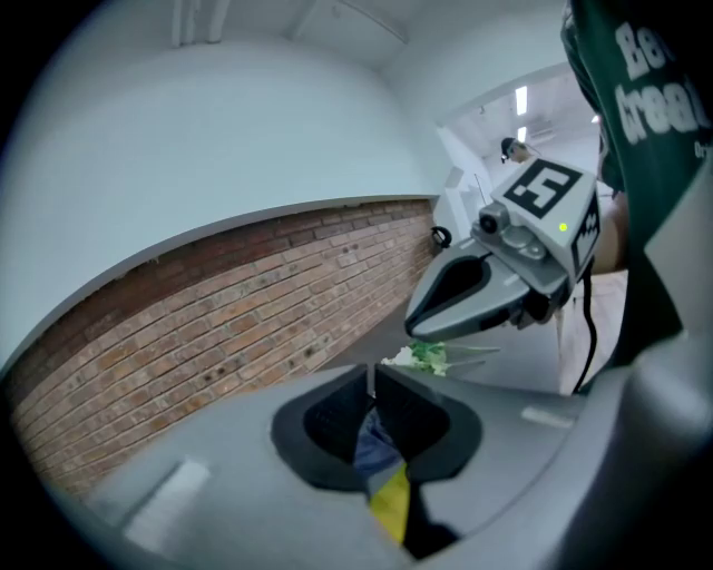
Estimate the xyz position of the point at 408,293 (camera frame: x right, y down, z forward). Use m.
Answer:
(0.323, 0.077, 1.159)

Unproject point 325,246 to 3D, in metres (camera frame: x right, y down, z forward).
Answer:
(-0.179, -0.176, 0.803)

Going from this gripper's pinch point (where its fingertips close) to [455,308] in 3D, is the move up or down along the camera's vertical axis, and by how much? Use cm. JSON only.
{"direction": "up", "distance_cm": 3.2}

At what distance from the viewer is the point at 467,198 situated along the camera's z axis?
1.805 metres

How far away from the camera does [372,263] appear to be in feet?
3.222

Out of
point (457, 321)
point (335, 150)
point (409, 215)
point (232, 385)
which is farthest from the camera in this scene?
point (409, 215)

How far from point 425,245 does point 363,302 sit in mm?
813

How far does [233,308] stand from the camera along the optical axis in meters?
0.539

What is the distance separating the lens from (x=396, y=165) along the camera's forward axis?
3.261 ft

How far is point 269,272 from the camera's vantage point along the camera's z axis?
63.3cm

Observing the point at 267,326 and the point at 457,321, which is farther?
the point at 267,326

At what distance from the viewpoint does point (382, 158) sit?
3.000ft

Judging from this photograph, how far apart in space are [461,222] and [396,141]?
960 millimetres

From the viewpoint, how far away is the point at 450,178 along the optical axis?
131.8 cm

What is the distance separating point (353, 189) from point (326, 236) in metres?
0.264

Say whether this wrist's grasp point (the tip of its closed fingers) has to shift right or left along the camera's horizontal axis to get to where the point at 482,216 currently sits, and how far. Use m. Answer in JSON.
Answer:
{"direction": "right", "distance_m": 0.098}

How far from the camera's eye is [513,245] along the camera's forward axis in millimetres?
106

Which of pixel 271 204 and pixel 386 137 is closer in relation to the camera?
pixel 271 204

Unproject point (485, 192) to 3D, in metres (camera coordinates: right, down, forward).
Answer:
(1.937, -1.433, 2.125)

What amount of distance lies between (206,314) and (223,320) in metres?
0.065

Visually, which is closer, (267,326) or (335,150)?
(267,326)

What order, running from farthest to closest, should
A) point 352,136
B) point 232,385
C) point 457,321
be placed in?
point 352,136
point 232,385
point 457,321

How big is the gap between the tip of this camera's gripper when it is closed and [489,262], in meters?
0.129

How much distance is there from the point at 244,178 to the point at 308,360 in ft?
2.526

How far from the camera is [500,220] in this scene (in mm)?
112

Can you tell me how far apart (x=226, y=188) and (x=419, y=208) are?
4.554ft

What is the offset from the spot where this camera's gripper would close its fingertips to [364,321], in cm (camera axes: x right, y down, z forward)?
(0.5, 16.0, 79.6)
